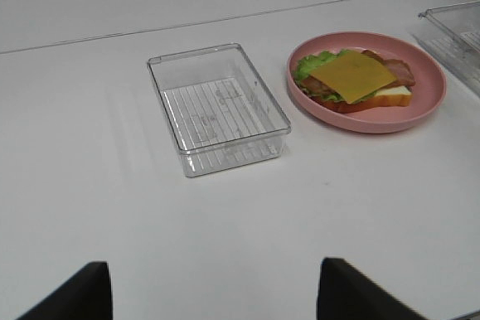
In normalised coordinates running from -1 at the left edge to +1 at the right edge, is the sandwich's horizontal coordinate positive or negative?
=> Positive.
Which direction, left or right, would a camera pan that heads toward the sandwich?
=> Right.
